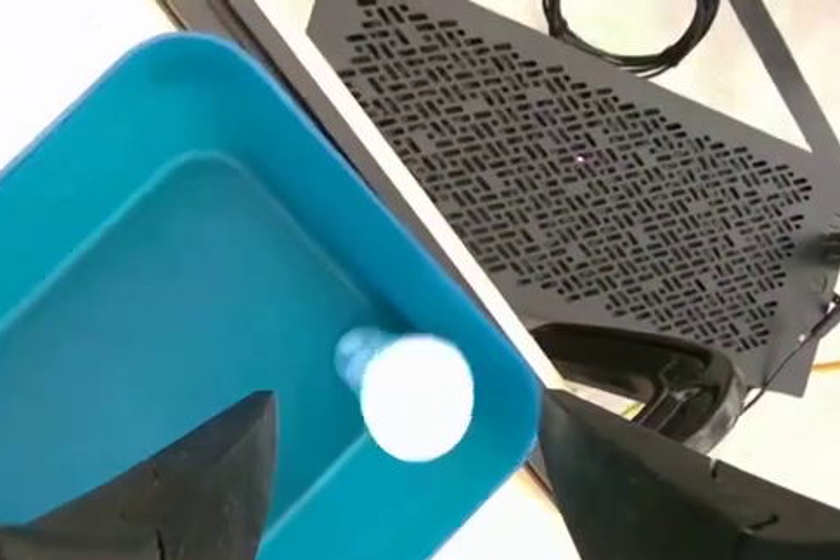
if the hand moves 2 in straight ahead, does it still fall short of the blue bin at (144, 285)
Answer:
yes
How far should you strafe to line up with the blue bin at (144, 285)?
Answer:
About 7.6 cm left.
